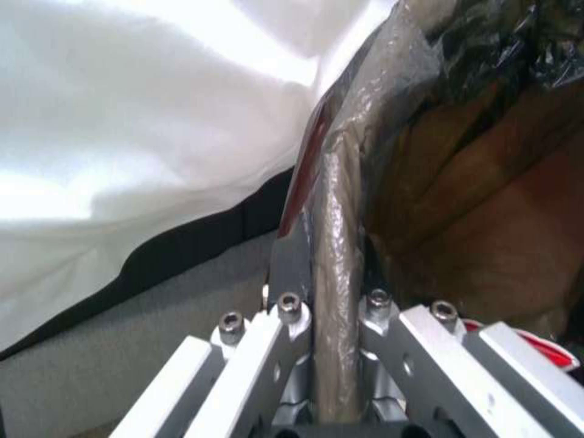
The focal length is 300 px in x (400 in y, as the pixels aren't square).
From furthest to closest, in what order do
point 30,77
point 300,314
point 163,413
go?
point 30,77, point 300,314, point 163,413

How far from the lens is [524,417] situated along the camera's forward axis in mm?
61

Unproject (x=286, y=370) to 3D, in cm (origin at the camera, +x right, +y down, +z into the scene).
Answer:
(-0.2, 3.6, 9.5)

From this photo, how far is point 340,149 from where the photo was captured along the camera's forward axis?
0.364ft

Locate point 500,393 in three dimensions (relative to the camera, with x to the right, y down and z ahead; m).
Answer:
(0.047, 0.029, 0.066)

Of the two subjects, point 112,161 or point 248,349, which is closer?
point 248,349

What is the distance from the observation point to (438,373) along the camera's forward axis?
7.4cm

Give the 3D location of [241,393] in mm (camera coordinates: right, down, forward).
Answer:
(-12, 31, 72)

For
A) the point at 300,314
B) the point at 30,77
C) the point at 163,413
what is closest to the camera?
the point at 163,413

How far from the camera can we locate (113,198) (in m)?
0.200

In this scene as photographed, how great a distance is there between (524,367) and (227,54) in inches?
7.57

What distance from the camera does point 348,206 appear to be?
107 millimetres

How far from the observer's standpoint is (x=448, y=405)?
0.072 meters

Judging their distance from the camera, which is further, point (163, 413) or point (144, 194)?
point (144, 194)

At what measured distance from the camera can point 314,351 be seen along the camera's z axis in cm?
10.2

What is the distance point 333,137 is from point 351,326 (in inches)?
2.06

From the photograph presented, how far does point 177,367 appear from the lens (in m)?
0.081

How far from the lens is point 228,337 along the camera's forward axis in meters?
0.096

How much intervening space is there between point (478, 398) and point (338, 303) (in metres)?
0.043

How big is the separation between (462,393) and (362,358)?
3.8 centimetres

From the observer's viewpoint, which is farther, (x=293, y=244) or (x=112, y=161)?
(x=112, y=161)

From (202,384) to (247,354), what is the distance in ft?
0.046

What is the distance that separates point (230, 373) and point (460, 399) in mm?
56
